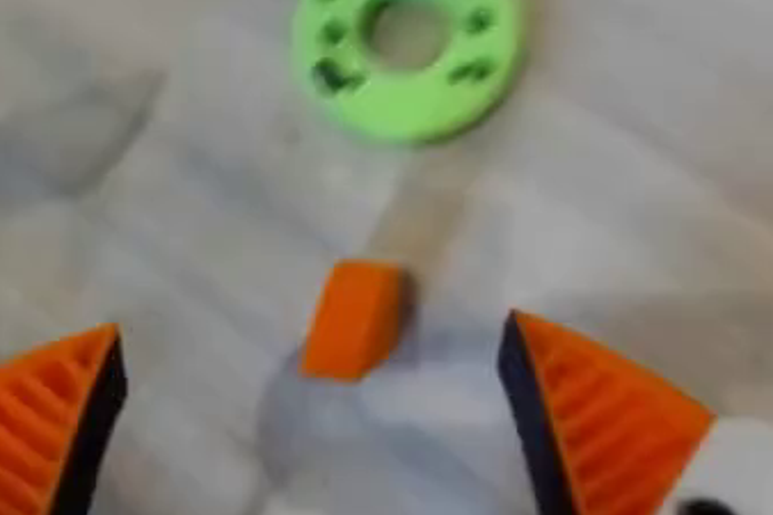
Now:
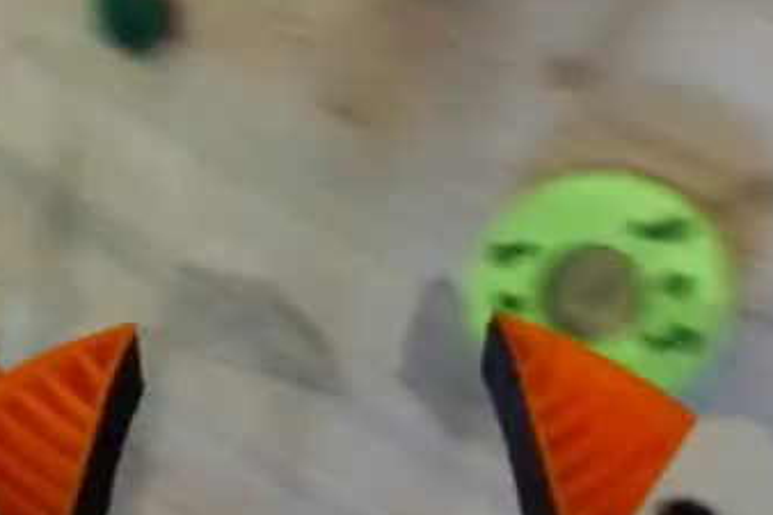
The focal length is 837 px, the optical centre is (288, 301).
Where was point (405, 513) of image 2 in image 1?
[200, 254]
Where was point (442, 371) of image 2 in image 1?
[255, 114]
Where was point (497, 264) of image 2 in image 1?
out of view
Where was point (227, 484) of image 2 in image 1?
[17, 226]
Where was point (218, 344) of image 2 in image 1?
[28, 79]
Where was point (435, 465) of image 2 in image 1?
[236, 206]
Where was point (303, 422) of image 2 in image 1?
[108, 161]
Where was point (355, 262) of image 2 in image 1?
[184, 1]
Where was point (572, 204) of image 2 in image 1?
out of view
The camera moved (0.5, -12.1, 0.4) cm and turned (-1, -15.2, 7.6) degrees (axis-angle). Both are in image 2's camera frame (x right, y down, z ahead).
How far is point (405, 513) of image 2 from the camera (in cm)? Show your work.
Same point in image 1: (200, 254)
Lens distortion: small
Corrected for the turn = (200, 254) rotated by (1, 15.2, -7.6) degrees = (416, 236)
Parallax in y = 236 − 513 = -277 px
Pixels from centre = 236 − 301 = -65 px
Depth = (focal length × move down − pixels from centre × move ahead) ÷ parallax = (837 × (-12.1) − (-65) × 0.4) ÷ (-277) = (-10127.7 − (-26)) ÷ (-277) = -10101.7 ÷ (-277) = 36.5 cm
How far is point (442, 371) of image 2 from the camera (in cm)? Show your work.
Same point in image 1: (255, 114)
Lens distortion: small
Corrected for the turn = (255, 114) rotated by (1, 15.2, -7.6) degrees = (453, 86)
Parallax in y = 86 − 371 = -285 px
Pixels from centre = 86 − 301 = -215 px
Depth = (focal length × move down − pixels from centre × move ahead) ÷ parallax = (837 × (-12.1) − (-215) × 0.4) ÷ (-285) = (-10127.7 − (-86)) ÷ (-285) = -10041.7 ÷ (-285) = 35.2 cm
